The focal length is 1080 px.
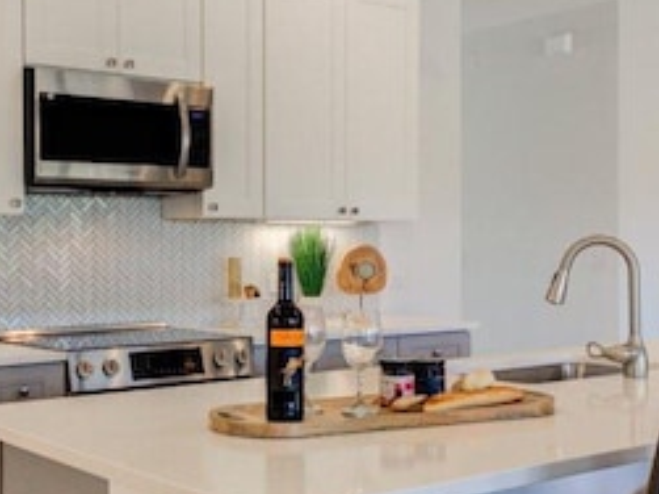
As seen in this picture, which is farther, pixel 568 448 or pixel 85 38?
pixel 85 38

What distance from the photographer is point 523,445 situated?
189cm

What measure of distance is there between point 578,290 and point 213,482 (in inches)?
224

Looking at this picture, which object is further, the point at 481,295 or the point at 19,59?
the point at 481,295

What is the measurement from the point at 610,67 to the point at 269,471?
5550mm

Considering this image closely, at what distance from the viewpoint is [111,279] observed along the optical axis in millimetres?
4278

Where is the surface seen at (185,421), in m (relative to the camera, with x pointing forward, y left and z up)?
(2.07, 0.28, -0.34)

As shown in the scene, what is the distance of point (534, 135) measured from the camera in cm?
725

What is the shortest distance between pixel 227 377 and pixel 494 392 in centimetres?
169

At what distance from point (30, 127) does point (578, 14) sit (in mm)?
4252

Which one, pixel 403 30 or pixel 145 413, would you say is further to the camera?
pixel 403 30

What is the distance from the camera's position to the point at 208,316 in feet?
15.1

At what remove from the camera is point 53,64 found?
3744mm

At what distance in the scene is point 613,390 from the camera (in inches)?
103

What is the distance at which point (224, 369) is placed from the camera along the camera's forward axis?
381 cm

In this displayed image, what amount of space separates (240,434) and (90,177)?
82.2 inches

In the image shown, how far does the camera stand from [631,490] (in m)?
2.54

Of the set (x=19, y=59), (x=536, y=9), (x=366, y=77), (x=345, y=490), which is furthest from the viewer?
(x=536, y=9)

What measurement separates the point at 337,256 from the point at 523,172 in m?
2.67

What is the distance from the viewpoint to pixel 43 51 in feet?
12.2

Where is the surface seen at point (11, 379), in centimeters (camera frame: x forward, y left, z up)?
(331, 100, -42)

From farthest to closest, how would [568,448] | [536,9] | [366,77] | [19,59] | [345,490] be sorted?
[536,9] → [366,77] → [19,59] → [568,448] → [345,490]

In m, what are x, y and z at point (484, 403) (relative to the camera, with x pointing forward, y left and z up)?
(2.15, -0.31, -0.31)
